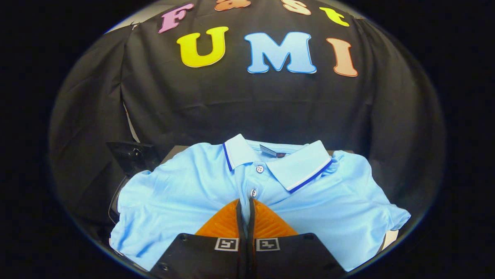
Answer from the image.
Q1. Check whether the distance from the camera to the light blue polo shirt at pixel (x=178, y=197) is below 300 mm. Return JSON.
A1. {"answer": true}

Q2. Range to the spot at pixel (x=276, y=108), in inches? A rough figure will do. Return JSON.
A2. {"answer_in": 29}

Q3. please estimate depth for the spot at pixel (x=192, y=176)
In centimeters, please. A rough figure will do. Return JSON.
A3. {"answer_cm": 17}

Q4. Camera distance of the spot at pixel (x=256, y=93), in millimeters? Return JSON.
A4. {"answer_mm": 716}

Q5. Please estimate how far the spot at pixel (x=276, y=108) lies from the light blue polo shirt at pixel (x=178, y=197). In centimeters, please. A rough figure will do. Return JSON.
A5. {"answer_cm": 70}

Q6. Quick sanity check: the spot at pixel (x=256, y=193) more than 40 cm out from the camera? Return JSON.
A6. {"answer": false}

